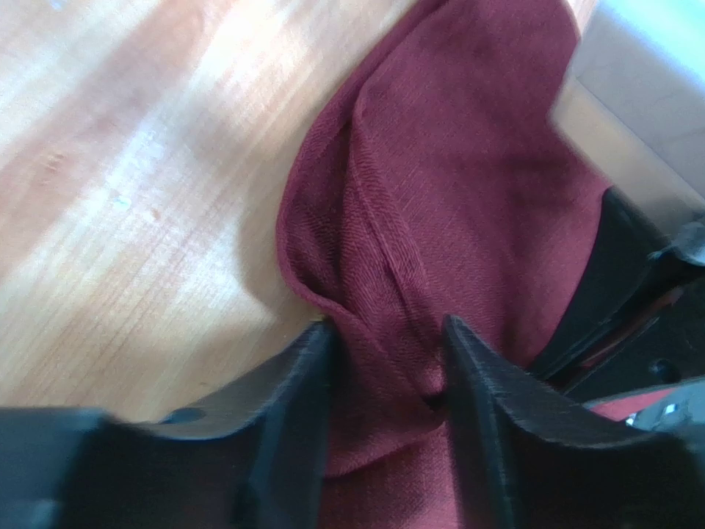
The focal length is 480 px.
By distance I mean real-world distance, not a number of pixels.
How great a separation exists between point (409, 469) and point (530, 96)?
5.68 inches

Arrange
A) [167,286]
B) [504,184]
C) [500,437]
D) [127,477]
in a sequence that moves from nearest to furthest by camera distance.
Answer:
[127,477] < [500,437] < [167,286] < [504,184]

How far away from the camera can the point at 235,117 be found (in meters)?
0.133

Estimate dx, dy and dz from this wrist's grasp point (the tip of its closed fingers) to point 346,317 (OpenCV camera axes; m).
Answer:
(-0.013, -0.005, -0.004)

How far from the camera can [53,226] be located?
0.370 feet

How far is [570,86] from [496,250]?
11.0 cm

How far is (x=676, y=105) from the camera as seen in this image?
65 millimetres

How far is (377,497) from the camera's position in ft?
0.505

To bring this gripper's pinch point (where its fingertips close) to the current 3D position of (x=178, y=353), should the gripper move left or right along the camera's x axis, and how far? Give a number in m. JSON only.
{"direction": "left", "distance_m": 0.057}

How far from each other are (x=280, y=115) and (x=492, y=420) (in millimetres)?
104

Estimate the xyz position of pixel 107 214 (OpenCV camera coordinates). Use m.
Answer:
(-0.058, -0.012, 0.118)

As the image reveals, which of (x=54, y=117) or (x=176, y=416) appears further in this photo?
(x=54, y=117)

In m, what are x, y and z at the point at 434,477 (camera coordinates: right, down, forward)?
(0.028, 0.073, 0.160)

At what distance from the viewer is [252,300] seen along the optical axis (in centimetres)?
14.0

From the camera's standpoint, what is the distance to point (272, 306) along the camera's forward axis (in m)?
0.144

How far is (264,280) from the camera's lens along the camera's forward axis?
142mm

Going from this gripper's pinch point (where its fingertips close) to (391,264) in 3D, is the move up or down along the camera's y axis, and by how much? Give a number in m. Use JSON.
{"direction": "up", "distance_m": 0.020}

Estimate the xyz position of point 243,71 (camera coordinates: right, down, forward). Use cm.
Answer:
(-2.9, -5.3, 13.3)

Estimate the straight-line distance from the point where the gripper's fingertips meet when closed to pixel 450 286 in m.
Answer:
0.037

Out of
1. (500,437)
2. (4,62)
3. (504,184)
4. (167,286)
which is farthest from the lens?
(504,184)

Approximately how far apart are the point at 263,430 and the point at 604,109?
75 millimetres

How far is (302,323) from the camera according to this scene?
0.150m

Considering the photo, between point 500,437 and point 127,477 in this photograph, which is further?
point 500,437

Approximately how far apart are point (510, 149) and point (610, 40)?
11.3cm

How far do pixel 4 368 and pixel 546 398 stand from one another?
0.375ft

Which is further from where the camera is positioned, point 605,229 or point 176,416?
point 605,229

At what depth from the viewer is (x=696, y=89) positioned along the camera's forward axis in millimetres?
61
